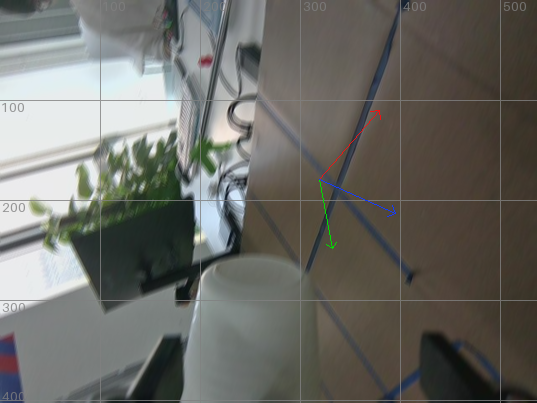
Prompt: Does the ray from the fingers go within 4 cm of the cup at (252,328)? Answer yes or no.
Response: Yes

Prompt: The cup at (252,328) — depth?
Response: 16.6 cm from the camera.

